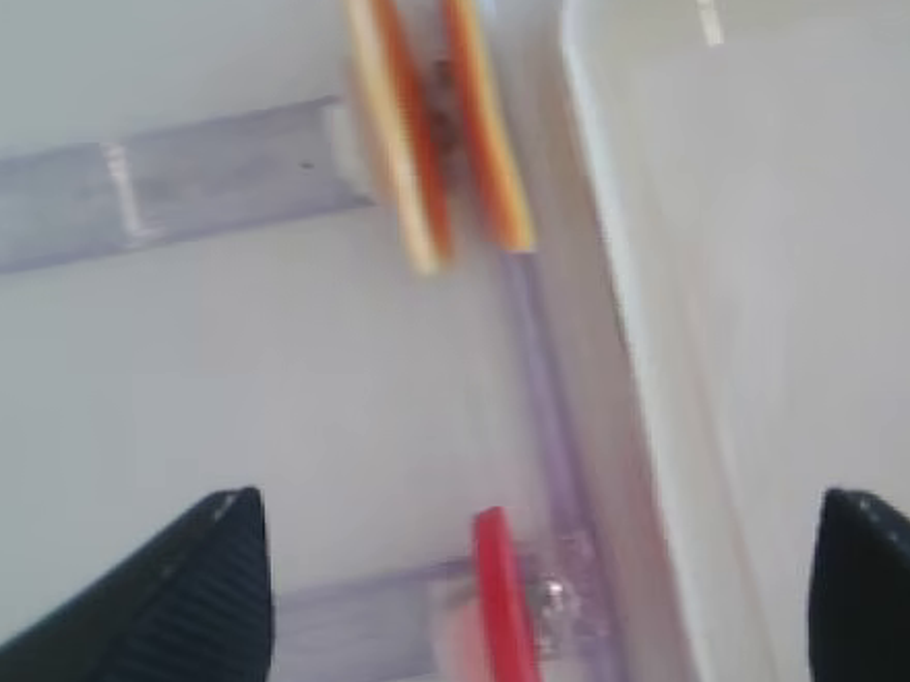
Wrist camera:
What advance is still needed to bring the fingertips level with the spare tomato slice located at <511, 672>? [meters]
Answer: About 0.089 meters
